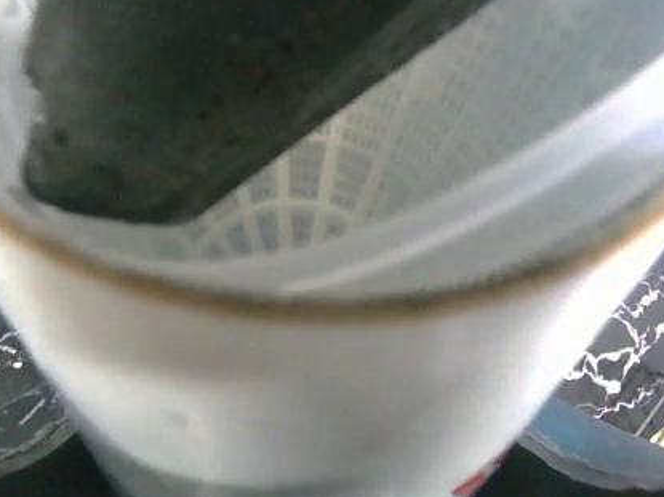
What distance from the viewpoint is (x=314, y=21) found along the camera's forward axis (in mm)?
51

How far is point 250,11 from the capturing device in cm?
5.1

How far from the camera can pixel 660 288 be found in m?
0.668

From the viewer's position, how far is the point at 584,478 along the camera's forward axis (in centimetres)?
6.4

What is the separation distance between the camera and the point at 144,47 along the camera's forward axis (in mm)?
51

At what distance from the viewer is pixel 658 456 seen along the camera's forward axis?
5.2 cm

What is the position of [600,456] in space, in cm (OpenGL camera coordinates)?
(2.6, -2.0, -6.3)

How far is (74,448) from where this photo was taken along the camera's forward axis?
8.8 centimetres

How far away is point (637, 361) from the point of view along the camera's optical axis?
0.624 meters

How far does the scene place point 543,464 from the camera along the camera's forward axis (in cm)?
7.6
